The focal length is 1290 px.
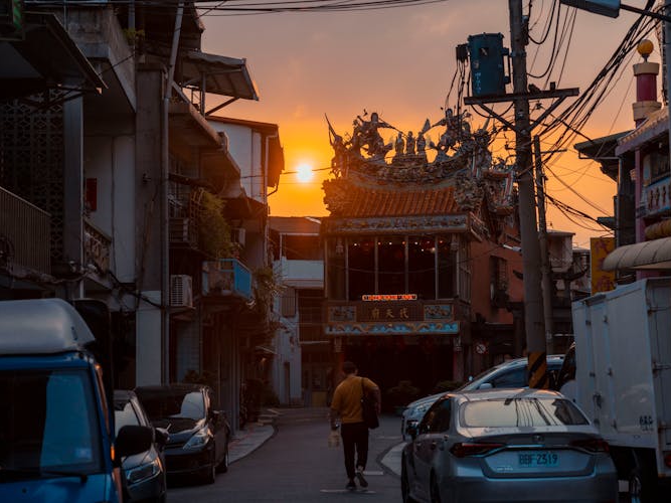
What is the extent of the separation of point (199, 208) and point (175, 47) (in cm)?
548

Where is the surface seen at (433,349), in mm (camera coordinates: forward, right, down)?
(54039, 4094, 4115)

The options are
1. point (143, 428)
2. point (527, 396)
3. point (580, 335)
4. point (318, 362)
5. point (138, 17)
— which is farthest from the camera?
point (318, 362)

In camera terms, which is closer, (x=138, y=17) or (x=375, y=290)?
(x=138, y=17)

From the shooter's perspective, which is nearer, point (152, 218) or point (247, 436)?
point (152, 218)

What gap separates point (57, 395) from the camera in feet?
27.8

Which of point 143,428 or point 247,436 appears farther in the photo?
point 247,436

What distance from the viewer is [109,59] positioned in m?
26.0

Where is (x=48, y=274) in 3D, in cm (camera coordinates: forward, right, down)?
(2219, -493, 39)

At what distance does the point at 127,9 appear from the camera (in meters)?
32.0

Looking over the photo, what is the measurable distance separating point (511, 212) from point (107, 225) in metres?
37.0

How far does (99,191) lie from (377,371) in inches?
1040

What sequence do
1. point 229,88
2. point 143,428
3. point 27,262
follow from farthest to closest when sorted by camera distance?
point 229,88
point 27,262
point 143,428

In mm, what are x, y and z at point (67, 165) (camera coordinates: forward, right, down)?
(24155, -5010, -1610)

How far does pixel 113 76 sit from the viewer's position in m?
27.0

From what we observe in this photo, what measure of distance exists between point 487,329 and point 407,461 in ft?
133

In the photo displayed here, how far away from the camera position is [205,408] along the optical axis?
22.5m

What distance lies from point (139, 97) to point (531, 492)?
19.6 meters

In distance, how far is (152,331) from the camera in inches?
1197

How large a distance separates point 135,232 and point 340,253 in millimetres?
24892

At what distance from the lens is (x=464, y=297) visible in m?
55.0

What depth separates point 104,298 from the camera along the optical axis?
29.7m

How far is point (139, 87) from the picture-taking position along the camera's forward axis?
30590 mm
